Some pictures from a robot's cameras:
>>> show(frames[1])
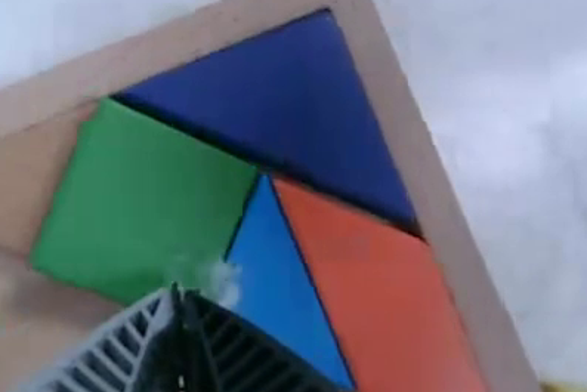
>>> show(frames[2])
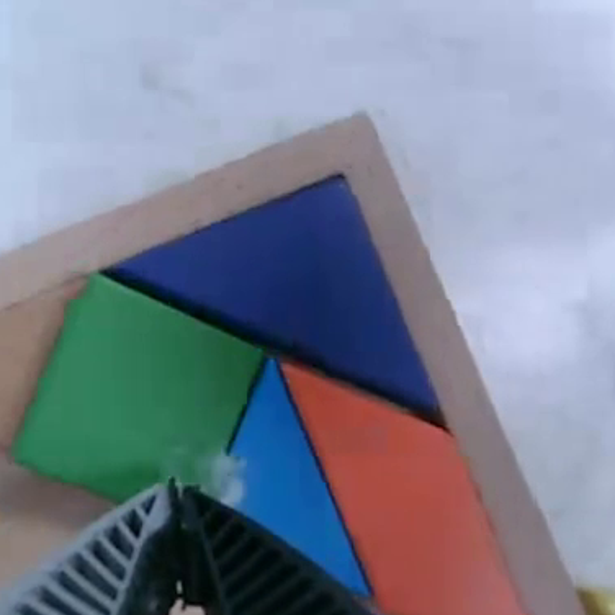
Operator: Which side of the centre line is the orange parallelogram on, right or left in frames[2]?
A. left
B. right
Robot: B
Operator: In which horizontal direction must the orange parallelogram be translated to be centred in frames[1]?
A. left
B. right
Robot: A
